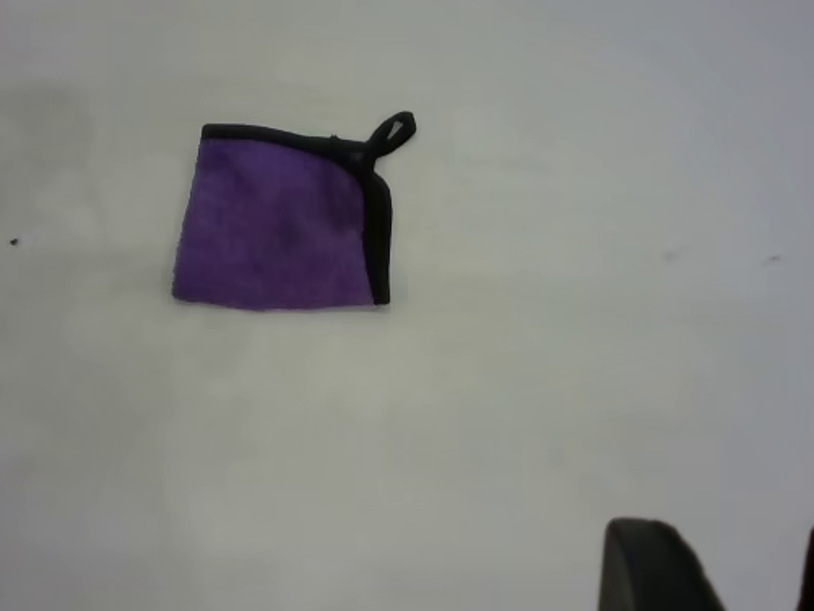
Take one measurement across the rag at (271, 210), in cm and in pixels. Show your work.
True size ≈ 11.7 cm
Opposite edges: (186, 210), (392, 210)
Size in the image = 392 - 186 = 206 px
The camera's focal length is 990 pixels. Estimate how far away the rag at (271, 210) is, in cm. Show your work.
Depth = focal length × true size / size in the image = 990 × 11.7 / 206 = 56.2 cm
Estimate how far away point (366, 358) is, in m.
0.525
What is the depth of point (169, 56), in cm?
63.7
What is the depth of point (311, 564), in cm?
46.7
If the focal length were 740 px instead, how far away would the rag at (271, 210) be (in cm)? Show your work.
Depth = focal length × true size / size in the image = 740 × 11.7 / 206 = 42.0 cm
